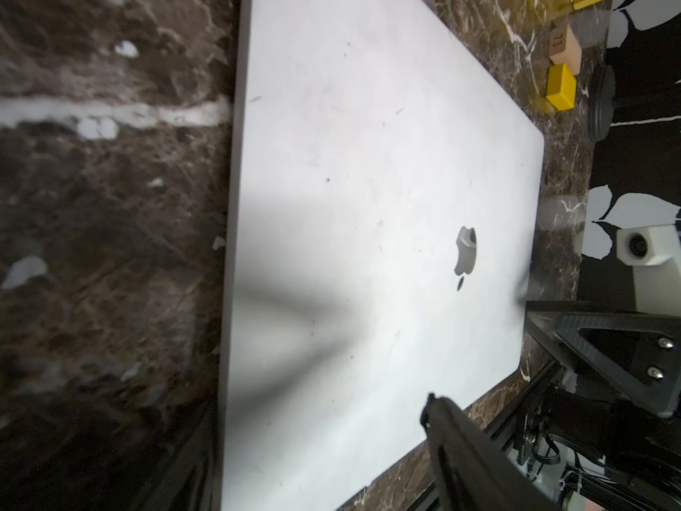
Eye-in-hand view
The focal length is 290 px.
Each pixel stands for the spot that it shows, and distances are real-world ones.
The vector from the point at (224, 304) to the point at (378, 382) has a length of 8.5 cm.
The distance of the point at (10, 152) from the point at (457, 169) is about 18.0 cm.
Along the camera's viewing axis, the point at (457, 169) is 16.9 cm out.
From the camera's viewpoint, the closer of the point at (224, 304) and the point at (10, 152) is the point at (10, 152).
